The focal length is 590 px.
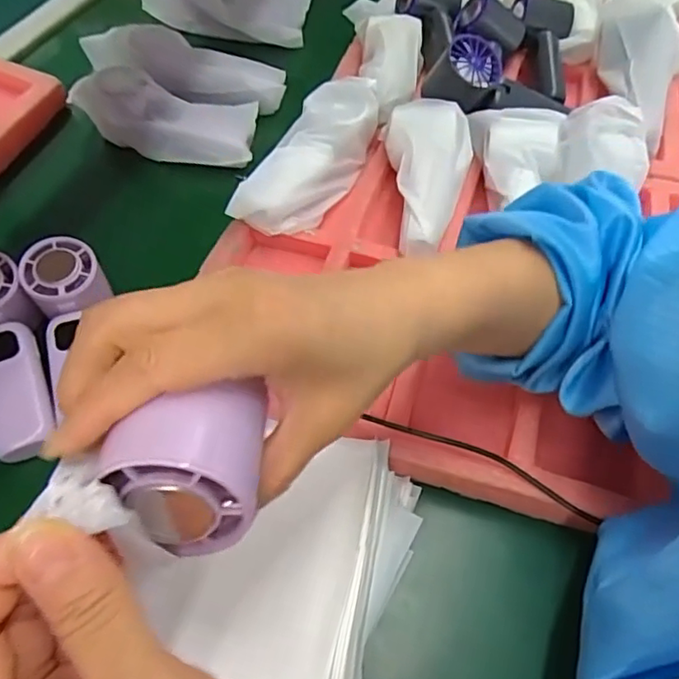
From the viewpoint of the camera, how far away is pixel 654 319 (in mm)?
279

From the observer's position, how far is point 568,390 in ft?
1.122

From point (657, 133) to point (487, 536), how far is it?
1.287 ft

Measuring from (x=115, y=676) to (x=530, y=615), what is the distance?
1.004 ft

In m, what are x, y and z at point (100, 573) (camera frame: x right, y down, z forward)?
(-0.063, 0.062, 0.154)

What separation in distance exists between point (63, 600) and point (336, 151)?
42.8cm

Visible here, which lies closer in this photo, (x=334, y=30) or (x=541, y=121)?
(x=541, y=121)

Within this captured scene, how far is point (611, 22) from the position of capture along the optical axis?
1.881 feet

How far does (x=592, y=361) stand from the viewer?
33.1 cm

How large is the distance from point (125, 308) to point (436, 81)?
41.8 centimetres

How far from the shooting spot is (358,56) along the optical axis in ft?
2.080

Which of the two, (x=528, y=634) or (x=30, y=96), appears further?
(x=30, y=96)

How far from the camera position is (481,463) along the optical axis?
1.205 ft

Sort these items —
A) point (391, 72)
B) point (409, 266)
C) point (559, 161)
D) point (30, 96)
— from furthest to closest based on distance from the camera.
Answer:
1. point (30, 96)
2. point (391, 72)
3. point (559, 161)
4. point (409, 266)

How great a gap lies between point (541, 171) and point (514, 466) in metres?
0.253

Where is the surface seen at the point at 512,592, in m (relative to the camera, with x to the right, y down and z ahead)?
(0.112, 0.163, 0.378)

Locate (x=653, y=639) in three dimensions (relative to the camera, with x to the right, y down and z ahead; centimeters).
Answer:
(12.1, 11.6, 22.5)

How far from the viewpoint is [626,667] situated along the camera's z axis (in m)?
0.238

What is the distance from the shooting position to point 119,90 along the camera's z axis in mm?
536

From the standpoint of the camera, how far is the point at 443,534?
39.5cm

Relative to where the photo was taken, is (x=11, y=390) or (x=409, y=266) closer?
(x=409, y=266)

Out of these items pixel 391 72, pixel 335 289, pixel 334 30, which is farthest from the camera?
pixel 334 30

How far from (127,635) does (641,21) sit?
647mm
